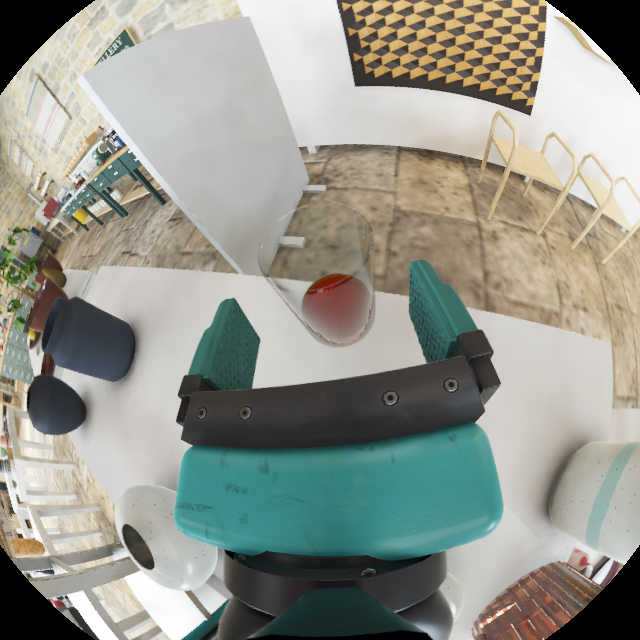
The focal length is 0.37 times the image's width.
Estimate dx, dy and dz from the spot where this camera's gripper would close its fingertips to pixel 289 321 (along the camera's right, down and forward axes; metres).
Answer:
(-0.039, 0.010, 0.148)

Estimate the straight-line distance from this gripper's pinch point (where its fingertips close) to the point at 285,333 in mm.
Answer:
152

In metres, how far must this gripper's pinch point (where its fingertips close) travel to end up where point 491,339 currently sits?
0.21

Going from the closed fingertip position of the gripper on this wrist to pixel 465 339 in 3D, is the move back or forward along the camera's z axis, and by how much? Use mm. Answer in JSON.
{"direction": "back", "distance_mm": 61}

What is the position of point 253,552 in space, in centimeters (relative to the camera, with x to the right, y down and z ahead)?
(-1.7, 5.9, 3.7)

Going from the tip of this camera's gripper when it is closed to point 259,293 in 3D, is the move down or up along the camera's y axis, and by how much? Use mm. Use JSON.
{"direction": "up", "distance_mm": 27}

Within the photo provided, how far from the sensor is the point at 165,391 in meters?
0.28

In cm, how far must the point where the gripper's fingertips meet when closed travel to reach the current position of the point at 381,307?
14.6

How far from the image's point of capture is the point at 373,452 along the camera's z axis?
0.165 ft

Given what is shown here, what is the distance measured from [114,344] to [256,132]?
112.4 centimetres

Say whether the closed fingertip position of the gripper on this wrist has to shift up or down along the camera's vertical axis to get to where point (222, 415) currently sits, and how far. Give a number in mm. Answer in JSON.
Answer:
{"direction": "down", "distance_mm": 39}

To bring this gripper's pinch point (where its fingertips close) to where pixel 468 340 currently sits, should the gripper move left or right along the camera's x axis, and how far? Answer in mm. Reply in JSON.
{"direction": "right", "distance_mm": 48}

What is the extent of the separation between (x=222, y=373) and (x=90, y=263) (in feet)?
13.50

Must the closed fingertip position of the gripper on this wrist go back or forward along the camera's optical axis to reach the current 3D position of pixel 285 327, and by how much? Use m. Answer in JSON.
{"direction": "forward", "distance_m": 0.147}

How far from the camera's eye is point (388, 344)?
24.4 centimetres

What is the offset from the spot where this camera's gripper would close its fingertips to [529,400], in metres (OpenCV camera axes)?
(0.234, 0.100, 0.050)

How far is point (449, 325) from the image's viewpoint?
7.8 cm

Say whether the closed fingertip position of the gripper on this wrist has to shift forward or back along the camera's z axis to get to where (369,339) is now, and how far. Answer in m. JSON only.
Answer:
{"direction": "forward", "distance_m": 0.120}

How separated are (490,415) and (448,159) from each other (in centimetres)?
203.6

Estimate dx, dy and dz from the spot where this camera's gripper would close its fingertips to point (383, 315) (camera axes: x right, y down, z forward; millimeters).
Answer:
(68, 4, 126)
